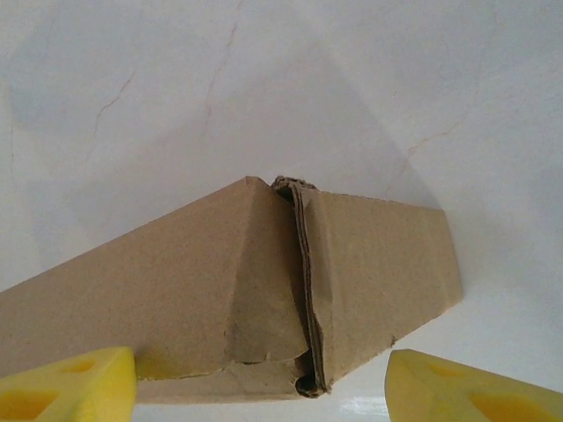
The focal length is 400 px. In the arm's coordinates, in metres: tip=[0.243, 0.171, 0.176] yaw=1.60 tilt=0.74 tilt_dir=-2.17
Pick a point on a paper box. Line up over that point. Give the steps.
Paper box: pixel (239, 277)
Where the gripper would land: (265, 366)
Gap right in the image ≈ -0.006 m
Gap up in the image ≈ 0.021 m
Image right, in the arm's axes = (cos(yaw), sin(yaw)) = (cos(1.60), sin(1.60)) = (-0.029, 1.000)
Image up, in the arm's axes = (-sin(yaw), cos(yaw)) = (-1.000, -0.029)
Move = gap right × image right + gap up × image up = -0.006 × (-0.029, 1.000) + 0.021 × (-1.000, -0.029) = (-0.021, -0.007) m
Goal = tip + move = (0.243, 0.171) + (-0.021, -0.007) = (0.222, 0.164) m
Length of the move = √((-0.021)² + (-0.007)²) = 0.022 m
Lined up before moving (within 0.02 m)? 0.022 ≥ 0.02, so no
